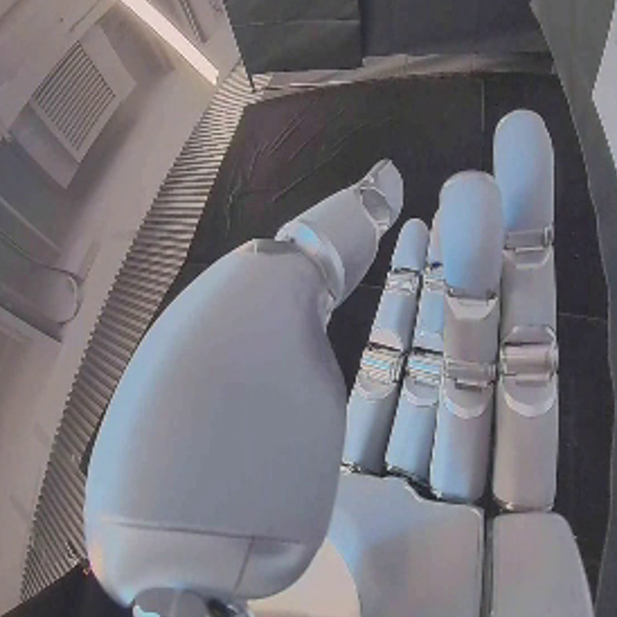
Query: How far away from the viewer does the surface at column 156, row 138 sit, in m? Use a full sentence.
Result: Along the camera's viewing axis, the surface at column 156, row 138 is 1.631 metres out.
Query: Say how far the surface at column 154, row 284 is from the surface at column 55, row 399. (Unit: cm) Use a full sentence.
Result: Measured point to point, the surface at column 154, row 284 and the surface at column 55, row 399 are 69.0 centimetres apart.
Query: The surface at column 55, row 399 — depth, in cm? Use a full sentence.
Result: The surface at column 55, row 399 is at a depth of 111.7 centimetres.
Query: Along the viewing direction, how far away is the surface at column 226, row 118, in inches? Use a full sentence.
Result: The depth of the surface at column 226, row 118 is 56.1 inches.
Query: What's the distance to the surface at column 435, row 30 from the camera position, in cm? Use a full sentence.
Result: The surface at column 435, row 30 is at a depth of 90.1 centimetres.
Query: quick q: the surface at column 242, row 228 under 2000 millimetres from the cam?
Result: Yes
